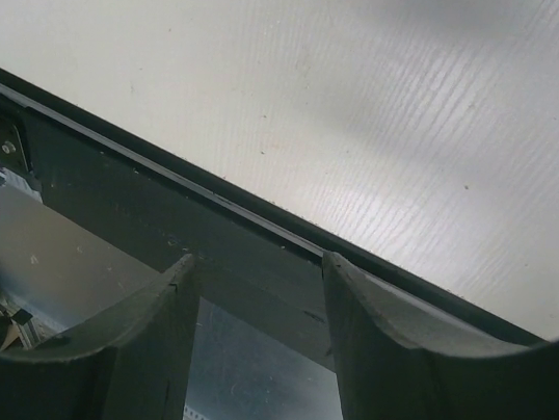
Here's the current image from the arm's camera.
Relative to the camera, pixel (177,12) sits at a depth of 255 mm.
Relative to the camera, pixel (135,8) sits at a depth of 266 mm.
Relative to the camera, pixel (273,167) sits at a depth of 296 mm.
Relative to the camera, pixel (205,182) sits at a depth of 338 mm.
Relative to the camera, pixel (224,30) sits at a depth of 249 mm.
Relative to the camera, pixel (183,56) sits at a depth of 273 mm.
